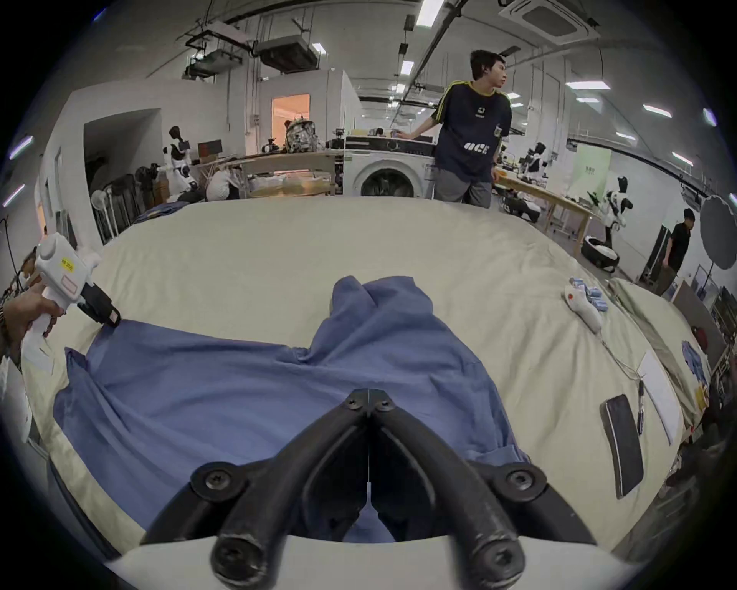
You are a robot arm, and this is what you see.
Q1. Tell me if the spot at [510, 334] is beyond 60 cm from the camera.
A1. No

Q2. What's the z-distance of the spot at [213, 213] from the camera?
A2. Approx. 67 cm

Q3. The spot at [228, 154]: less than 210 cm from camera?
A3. No

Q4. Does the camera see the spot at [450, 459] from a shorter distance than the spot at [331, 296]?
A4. Yes

